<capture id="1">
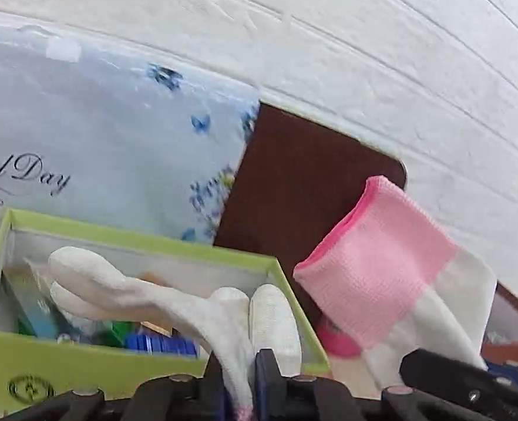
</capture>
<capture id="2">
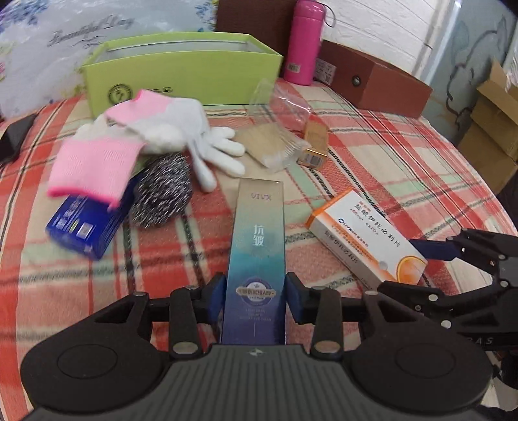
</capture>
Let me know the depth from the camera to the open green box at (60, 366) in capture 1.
It's roughly 25.8 centimeters from the lens.

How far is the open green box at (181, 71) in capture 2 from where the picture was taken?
About 26.5 centimeters from the camera.

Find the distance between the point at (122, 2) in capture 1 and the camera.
The camera is 34.3 centimeters from the point at (122, 2) in capture 1.

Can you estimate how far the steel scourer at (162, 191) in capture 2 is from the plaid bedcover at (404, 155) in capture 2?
roughly 40.3 centimeters

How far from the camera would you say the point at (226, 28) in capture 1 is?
The point at (226, 28) in capture 1 sits about 38.6 centimeters away.

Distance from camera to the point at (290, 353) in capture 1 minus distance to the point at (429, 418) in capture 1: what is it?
5.8 centimeters farther.

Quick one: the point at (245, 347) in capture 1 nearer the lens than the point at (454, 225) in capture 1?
Yep

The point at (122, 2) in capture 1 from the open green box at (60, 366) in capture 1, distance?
It's about 30.4 centimeters.

